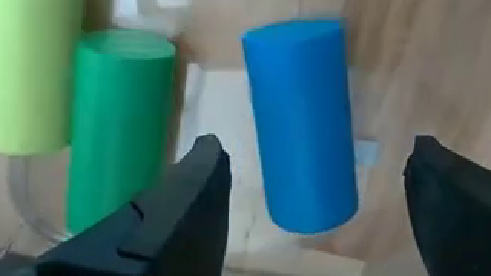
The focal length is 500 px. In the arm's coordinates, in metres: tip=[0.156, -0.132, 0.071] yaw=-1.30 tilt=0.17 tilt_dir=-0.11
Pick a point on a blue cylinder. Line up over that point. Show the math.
Blue cylinder: pixel (298, 48)
Where the gripper would land: (300, 124)
Offset right in the image ≈ 0.000 m
Offset up in the image ≈ 0.021 m
Image right, in the arm's axes = (cos(yaw), sin(yaw)) = (cos(-1.30), sin(-1.30)) = (0.267, -0.964)
Image up, in the arm's axes = (-sin(yaw), cos(yaw)) = (0.964, 0.267)
Move = offset right · image right + offset up · image up = 0.000 · (0.267, -0.964) + 0.021 · (0.964, 0.267) = (0.020, 0.006) m
New position = tip + move = (0.156, -0.132) + (0.020, 0.006) = (0.176, -0.126) m
Distance to move = √(0.020² + 0.006²) = 0.021 m
Lined up before moving (within 0.02 m)? 0.021 ≥ 0.02, so no
